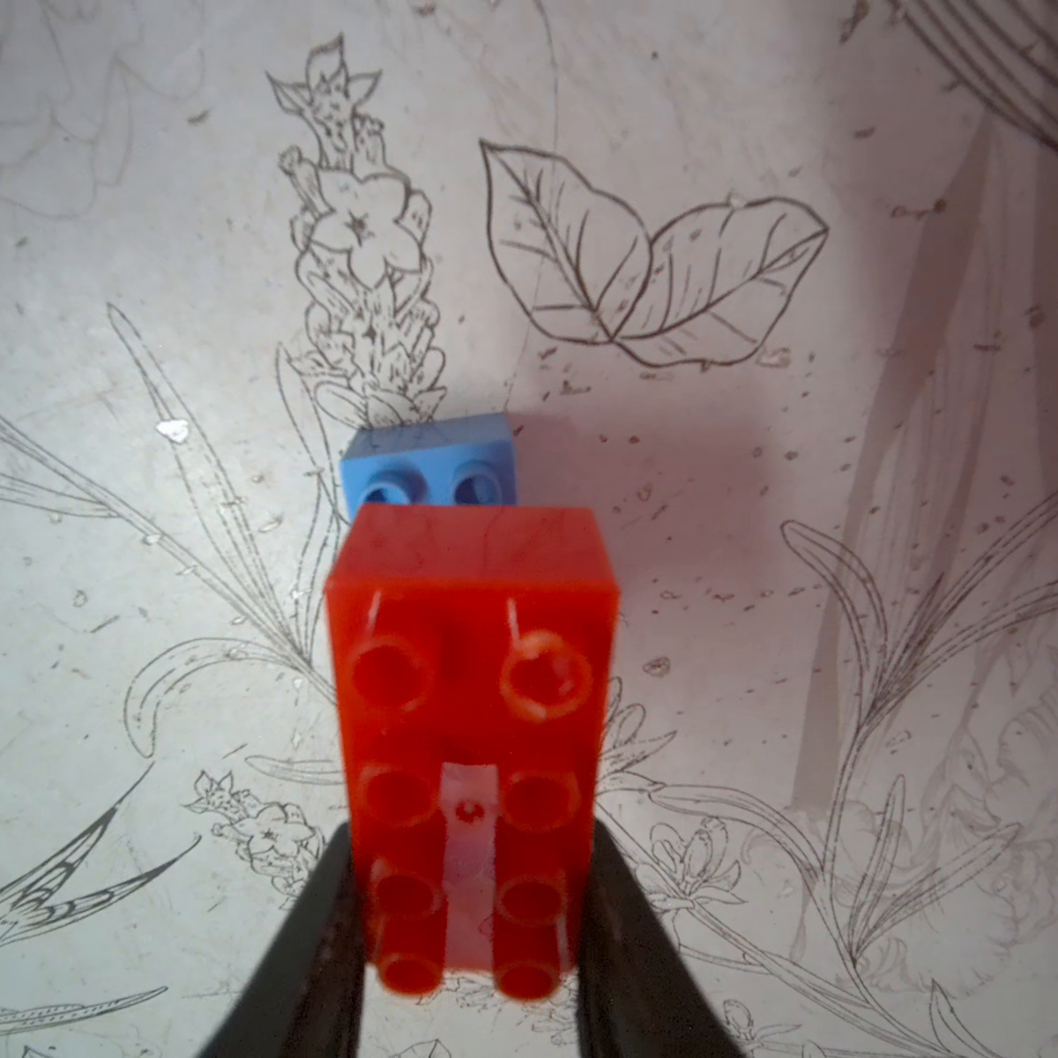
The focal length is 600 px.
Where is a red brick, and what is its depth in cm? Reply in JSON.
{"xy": [472, 659], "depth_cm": 6.6}
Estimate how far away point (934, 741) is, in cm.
15.6
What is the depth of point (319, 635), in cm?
14.1
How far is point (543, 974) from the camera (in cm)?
8.0
